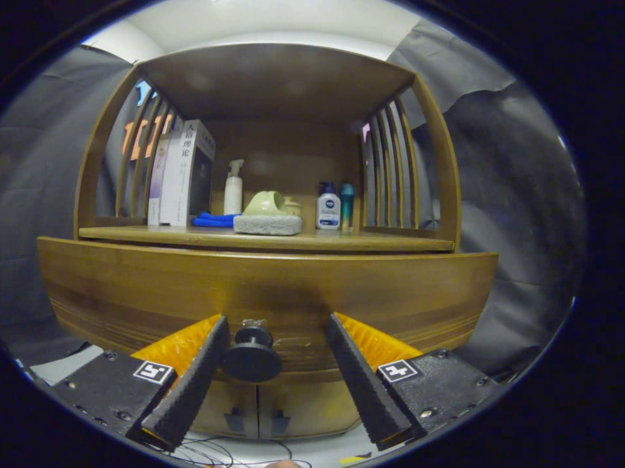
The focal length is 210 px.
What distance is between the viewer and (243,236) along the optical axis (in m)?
0.194

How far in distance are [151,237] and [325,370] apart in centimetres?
23.1

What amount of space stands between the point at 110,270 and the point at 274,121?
593mm

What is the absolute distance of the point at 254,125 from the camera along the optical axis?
1.690ft

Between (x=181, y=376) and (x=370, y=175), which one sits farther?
(x=370, y=175)

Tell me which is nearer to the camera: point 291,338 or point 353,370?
point 353,370

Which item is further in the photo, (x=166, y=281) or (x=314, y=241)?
(x=314, y=241)

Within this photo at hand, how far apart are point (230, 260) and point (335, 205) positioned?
17.01 inches

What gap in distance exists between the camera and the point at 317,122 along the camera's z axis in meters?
0.543

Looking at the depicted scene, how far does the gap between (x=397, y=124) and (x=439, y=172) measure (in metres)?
0.203

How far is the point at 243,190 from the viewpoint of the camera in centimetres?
52.4

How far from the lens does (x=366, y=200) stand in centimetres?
54.9

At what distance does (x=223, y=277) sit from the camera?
13.3 centimetres

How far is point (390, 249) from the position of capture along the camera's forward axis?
220 mm

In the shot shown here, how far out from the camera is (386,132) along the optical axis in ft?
1.383

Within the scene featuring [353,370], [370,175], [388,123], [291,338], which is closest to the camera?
[353,370]

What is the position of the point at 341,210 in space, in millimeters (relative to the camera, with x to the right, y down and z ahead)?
(80, -72, 568)

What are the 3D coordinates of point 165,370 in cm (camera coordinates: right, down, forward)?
(-5.8, 6.7, 5.2)

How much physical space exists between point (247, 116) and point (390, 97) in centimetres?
39.8

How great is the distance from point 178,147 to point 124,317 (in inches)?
15.31

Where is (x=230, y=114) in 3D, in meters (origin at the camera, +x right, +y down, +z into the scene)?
(-0.215, -0.395, 0.470)

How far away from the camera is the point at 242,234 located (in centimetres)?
21.5

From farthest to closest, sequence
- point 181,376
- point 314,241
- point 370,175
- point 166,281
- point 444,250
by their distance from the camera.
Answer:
point 370,175
point 444,250
point 314,241
point 166,281
point 181,376
